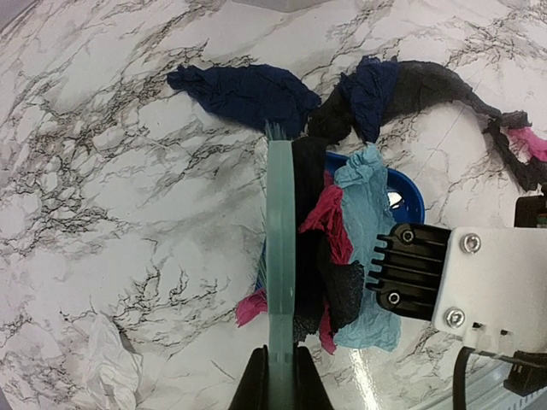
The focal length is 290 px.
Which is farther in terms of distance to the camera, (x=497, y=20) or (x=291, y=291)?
(x=497, y=20)

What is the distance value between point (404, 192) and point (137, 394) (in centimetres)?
32.1

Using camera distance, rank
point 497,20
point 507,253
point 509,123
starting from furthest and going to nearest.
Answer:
point 497,20 > point 509,123 > point 507,253

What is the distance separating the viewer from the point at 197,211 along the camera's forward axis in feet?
0.798

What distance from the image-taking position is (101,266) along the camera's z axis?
0.245 meters

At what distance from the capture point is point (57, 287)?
0.807ft

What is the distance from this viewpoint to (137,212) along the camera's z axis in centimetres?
24.5

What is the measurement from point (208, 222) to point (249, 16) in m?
0.211

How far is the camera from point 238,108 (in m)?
0.238

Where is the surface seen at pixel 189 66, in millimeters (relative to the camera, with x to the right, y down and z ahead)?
(-86, -139, 245)

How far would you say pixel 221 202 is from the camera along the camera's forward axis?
0.796 feet

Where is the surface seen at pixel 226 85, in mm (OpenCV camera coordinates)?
(-47, -110, 236)

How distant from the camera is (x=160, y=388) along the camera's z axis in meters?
0.239

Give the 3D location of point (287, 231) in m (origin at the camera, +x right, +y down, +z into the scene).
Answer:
(0.003, 0.007, 0.094)

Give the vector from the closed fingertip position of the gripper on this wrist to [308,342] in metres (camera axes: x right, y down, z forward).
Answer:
(0.025, 0.064, 0.143)

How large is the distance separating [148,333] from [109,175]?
6.20 inches

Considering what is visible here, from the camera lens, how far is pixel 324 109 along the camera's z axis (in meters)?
0.235

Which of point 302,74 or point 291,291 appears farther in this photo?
point 302,74

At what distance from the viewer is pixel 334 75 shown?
0.244m

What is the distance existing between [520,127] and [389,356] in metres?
0.267

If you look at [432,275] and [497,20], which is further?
[497,20]

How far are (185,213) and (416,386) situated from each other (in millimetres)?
282

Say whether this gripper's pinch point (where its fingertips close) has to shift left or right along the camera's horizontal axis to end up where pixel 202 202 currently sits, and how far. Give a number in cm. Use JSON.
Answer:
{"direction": "left", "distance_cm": 6.7}

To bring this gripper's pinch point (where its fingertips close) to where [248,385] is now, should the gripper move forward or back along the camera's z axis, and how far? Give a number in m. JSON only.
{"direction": "back", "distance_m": 0.024}

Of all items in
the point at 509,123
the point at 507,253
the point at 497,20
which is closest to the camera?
the point at 507,253

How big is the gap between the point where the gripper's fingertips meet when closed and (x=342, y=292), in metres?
0.062

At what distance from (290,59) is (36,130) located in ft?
1.005
